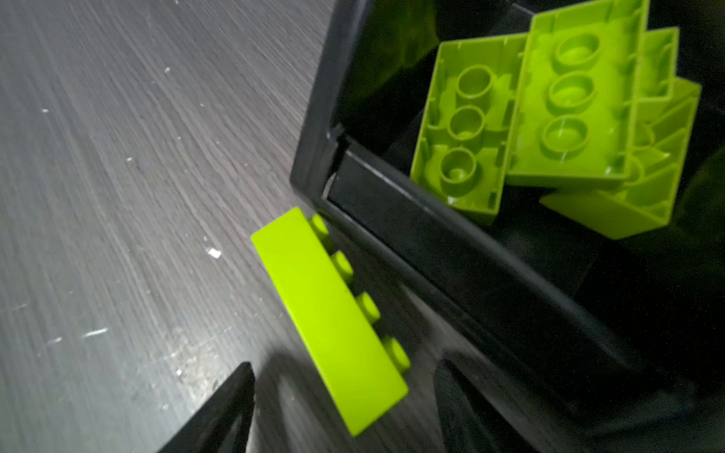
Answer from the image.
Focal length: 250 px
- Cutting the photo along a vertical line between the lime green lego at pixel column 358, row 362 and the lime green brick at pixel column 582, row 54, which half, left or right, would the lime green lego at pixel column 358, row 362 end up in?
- Left.
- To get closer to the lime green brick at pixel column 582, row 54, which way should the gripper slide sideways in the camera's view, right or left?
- Right.
